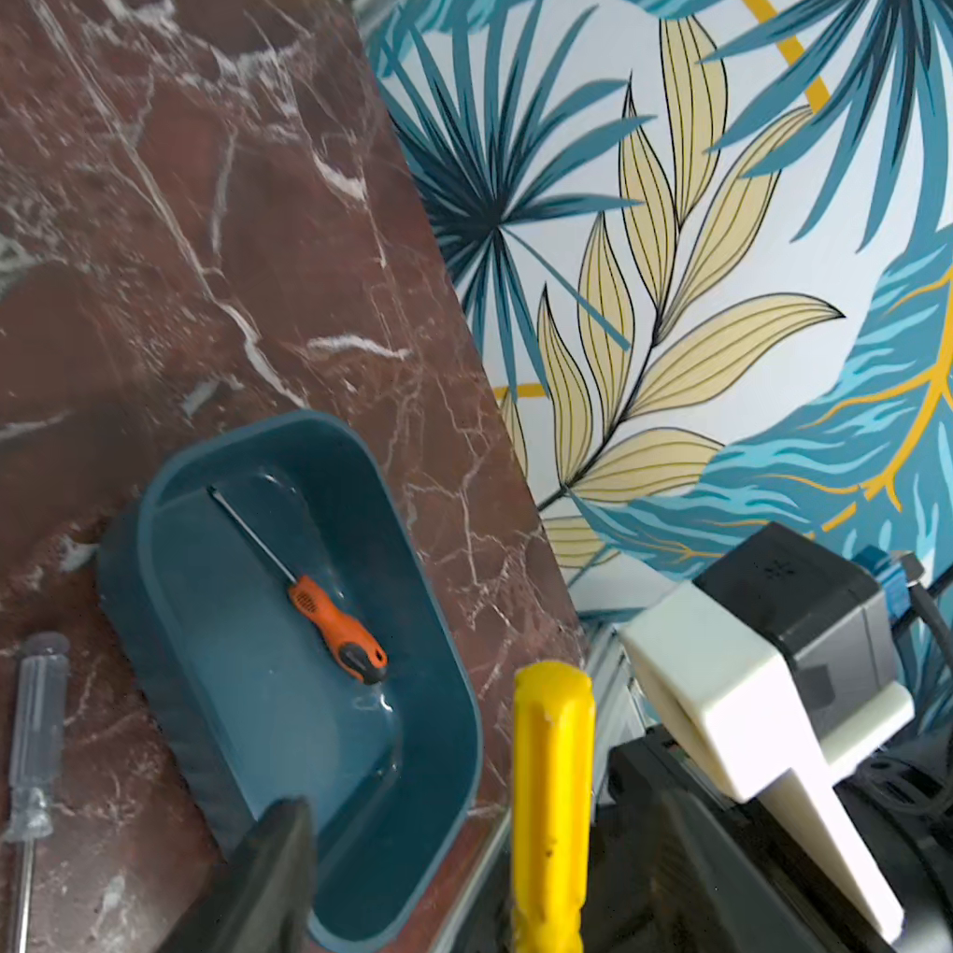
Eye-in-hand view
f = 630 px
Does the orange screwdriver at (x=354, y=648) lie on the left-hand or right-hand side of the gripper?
I'm going with left.
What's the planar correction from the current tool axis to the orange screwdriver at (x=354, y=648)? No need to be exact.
Shift 0.08m to the left and 0.18m down.
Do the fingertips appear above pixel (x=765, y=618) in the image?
No.
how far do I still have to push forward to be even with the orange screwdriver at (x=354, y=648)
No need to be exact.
0.24m from the fingertips.
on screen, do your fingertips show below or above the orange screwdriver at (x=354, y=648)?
In the camera image, the fingertips are below the orange screwdriver at (x=354, y=648).
